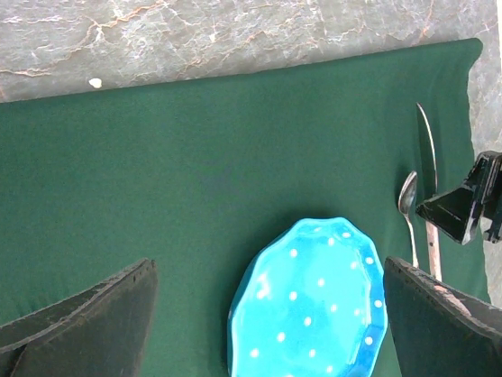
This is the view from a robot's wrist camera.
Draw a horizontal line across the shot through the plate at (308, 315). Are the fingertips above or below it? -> above
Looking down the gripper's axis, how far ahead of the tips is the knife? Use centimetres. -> ~20.5 centimetres
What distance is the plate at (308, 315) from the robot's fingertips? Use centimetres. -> ~22.8 centimetres
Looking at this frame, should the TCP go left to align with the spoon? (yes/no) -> no
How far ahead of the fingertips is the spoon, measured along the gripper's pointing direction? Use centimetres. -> ~22.9 centimetres
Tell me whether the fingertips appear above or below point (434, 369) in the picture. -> above
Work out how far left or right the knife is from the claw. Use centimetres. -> right by 21.4 centimetres
